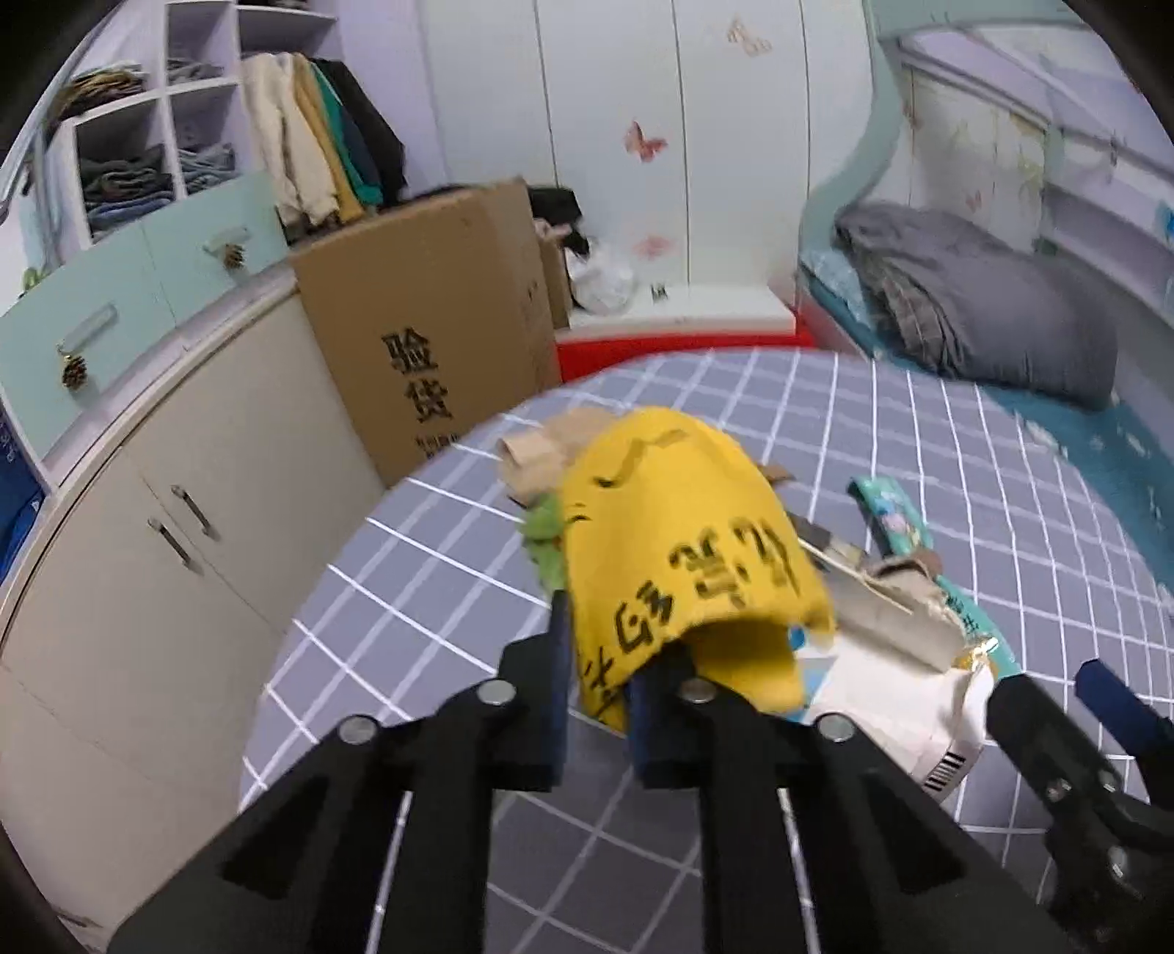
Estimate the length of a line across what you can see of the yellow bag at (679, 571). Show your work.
Actual span ≈ 5.9 cm
Edge pixels: (569, 609), (795, 532)
Span in the image = √((795 − 569)² + (609 − 532)²) = 239 px
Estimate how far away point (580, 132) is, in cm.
105.2
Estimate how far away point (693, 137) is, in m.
1.034
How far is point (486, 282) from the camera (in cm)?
74.0
